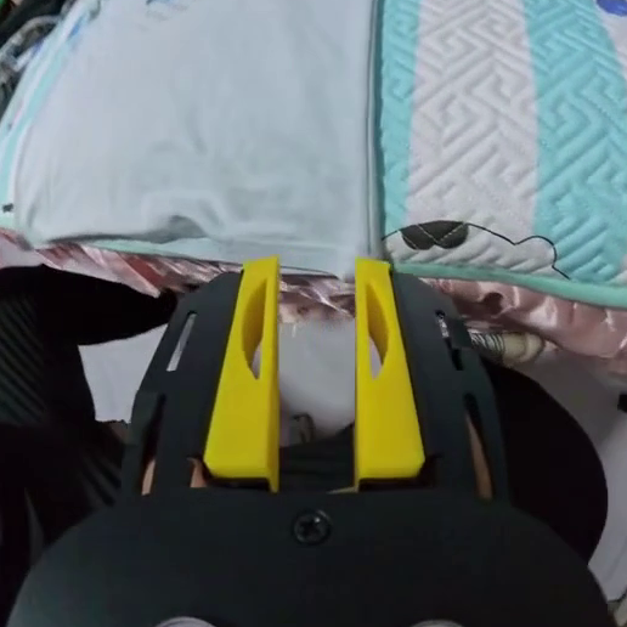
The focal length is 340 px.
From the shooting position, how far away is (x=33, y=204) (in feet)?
1.377

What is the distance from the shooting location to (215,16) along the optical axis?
0.275 meters

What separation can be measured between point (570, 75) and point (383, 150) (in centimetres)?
14.1

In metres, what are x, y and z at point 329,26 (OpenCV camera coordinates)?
(0.013, -0.232, 0.215)

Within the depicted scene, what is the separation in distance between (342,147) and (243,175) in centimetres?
8.4

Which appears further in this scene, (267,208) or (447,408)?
(267,208)

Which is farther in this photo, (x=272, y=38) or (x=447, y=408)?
(x=272, y=38)

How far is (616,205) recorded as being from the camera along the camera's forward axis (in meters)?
0.150

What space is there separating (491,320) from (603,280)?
120 millimetres

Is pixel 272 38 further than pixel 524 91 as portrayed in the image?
Yes

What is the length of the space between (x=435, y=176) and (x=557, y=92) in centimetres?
10.2

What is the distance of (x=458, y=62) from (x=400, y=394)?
226 mm

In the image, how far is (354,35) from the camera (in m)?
0.204

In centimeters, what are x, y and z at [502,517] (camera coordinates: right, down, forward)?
(3.2, 3.6, 4.9)

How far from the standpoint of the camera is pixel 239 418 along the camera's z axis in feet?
0.232

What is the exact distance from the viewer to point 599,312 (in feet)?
0.676

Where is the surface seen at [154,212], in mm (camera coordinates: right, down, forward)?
(-154, -94, 298)

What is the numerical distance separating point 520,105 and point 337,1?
182 mm

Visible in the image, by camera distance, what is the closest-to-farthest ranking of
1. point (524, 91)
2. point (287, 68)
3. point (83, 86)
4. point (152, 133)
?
point (524, 91), point (287, 68), point (152, 133), point (83, 86)

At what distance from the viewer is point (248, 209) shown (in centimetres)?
25.5

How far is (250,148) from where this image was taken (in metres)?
0.246

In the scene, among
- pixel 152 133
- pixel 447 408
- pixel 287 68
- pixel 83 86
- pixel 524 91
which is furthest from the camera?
pixel 83 86

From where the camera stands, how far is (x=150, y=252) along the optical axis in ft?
1.129
